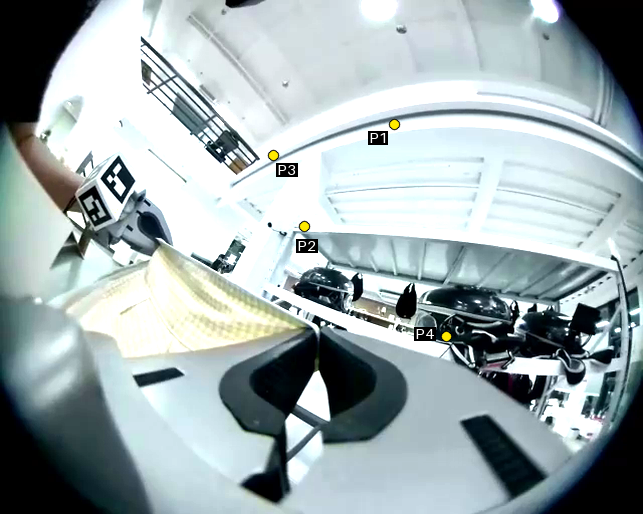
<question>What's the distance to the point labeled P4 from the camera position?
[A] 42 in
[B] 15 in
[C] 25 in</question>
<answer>B</answer>
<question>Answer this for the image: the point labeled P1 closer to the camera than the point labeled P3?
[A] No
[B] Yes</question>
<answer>B</answer>
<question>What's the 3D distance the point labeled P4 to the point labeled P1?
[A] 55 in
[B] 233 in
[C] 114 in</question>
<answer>A</answer>
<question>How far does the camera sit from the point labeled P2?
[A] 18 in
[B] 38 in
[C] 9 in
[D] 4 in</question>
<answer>B</answer>
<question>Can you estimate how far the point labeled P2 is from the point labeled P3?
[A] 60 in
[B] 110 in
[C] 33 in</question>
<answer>A</answer>
